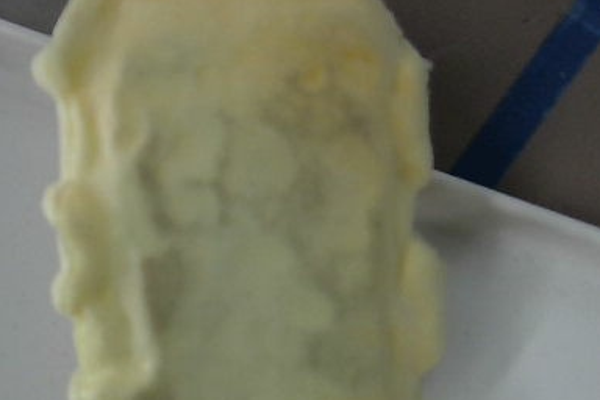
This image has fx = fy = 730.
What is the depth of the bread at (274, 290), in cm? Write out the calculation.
Real size ≈ 6.8 cm
Edge pixels: (54, 304), (438, 281)
Size in pixels = √((438 - 54)² + (304 - 281)²) = 385 px
Distance = focal length × real size / size in pixels = 730 × 6.8 / 385 = 12.9 cm
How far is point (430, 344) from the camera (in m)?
0.128
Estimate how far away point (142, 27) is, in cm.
11.4
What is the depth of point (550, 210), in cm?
15.9
